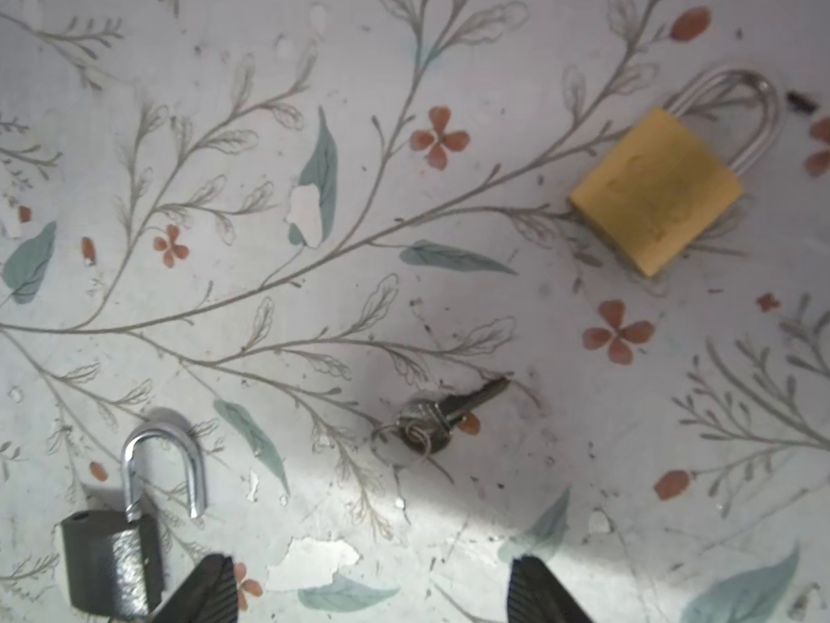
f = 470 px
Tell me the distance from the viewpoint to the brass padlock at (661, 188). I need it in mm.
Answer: 97 mm
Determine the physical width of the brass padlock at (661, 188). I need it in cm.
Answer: 2.4 cm
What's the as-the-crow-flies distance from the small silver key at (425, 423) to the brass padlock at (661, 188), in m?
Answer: 0.075 m
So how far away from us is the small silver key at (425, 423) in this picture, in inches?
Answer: 5.0 in
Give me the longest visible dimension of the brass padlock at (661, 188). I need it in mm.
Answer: 46 mm
